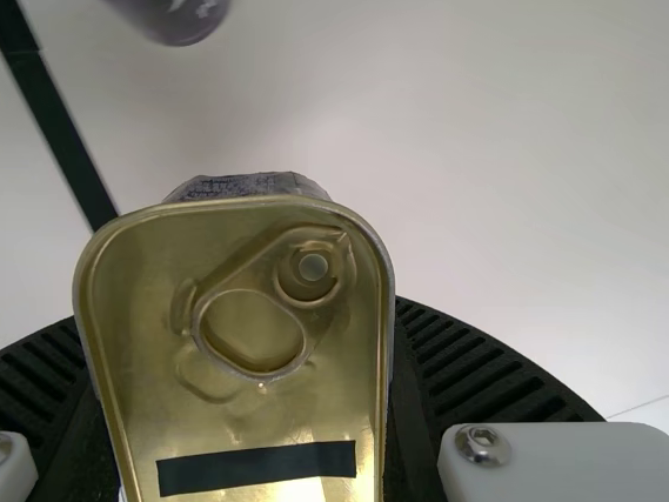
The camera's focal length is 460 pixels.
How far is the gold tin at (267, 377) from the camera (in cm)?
8.3
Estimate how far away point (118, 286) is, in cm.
7.8
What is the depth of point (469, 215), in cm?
24.7
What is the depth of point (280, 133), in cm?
23.5
